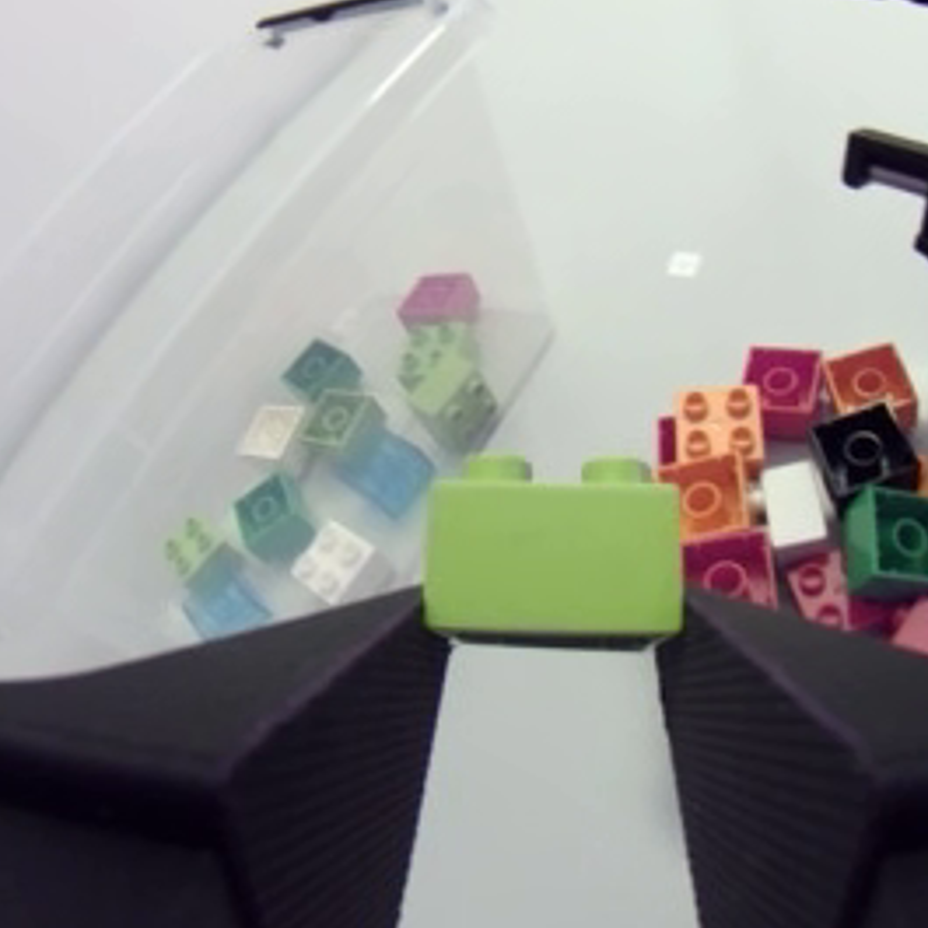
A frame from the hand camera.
Query: Can you estimate how wide the lime green brick at column 555, row 551 actually is?
Result: 0.7 inches.
Query: Find the depth of the lime green brick at column 555, row 551.
(A) 2.2 inches
(B) 1.3 inches
(C) 3.6 inches
Result: C
Query: From end to end, how long is the lime green brick at column 555, row 551?
(A) 0.4 inches
(B) 0.7 inches
(C) 2.1 inches
(D) 1.2 inches
Result: D
